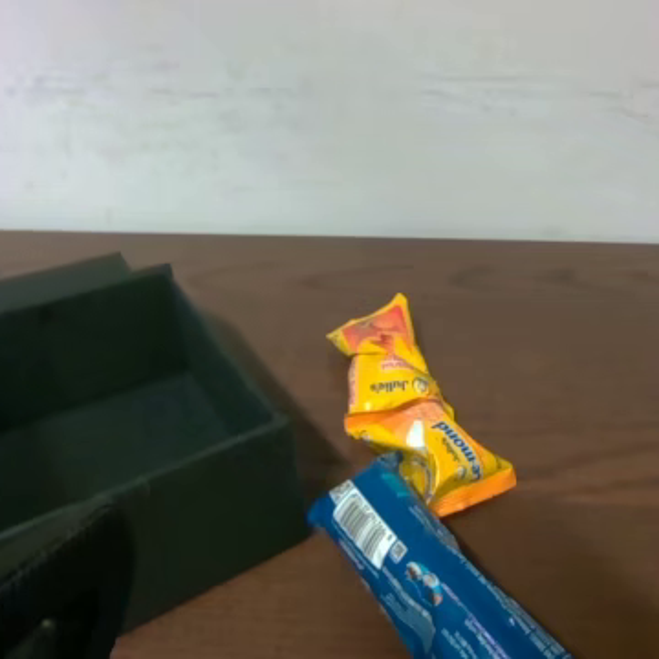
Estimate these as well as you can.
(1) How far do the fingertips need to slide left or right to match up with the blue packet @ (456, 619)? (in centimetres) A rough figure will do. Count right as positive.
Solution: +2
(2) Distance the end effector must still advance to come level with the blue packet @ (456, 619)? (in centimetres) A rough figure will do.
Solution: 8
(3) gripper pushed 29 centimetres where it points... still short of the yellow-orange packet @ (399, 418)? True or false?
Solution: False.
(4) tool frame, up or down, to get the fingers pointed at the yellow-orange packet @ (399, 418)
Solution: down
